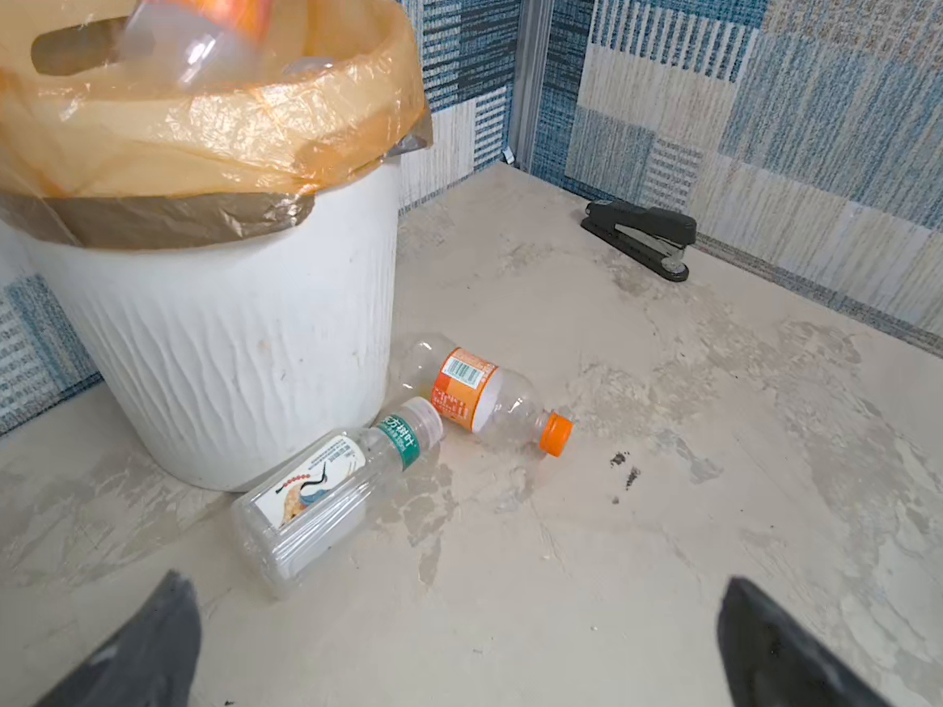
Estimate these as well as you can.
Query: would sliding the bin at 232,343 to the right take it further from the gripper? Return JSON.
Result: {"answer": false}
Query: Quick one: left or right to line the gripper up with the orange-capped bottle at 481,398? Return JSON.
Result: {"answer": "right"}
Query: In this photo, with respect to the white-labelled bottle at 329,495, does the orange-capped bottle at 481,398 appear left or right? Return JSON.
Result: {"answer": "right"}
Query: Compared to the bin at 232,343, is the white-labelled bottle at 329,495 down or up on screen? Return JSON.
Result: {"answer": "down"}
